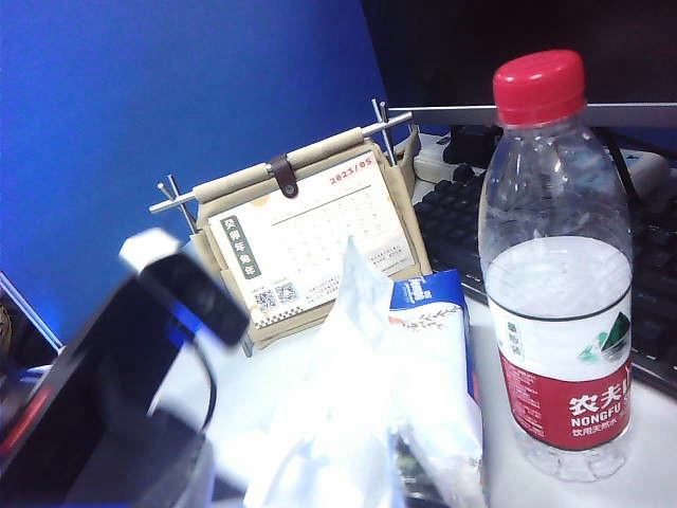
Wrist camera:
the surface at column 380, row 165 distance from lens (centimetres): 43.5
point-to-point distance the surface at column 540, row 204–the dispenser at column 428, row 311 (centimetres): 16.0
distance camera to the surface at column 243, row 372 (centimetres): 44.6
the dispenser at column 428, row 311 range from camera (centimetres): 33.7
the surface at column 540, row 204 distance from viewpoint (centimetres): 19.0
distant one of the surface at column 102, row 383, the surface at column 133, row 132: surface at column 133, row 132
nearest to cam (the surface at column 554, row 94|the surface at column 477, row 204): surface at column 554, row 94
